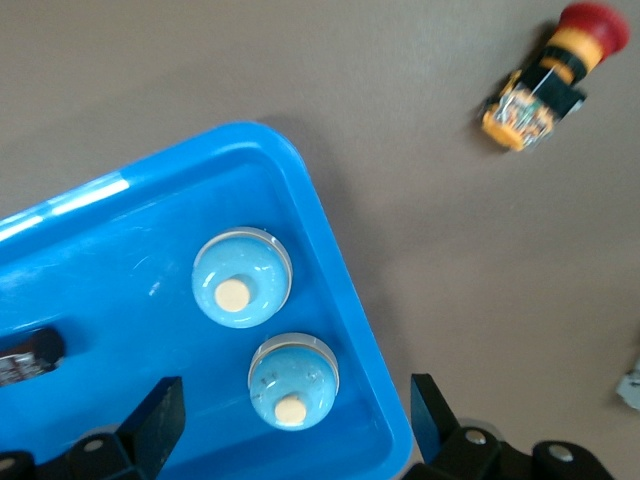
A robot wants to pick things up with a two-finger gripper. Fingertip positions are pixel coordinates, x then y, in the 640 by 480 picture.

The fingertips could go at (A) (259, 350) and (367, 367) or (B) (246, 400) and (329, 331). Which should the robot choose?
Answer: B

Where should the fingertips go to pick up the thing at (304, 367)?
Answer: [[233, 366], [352, 377]]

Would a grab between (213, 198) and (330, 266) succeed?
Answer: No

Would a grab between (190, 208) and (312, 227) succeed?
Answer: No

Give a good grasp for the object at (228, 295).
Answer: [[184, 242], [301, 303]]

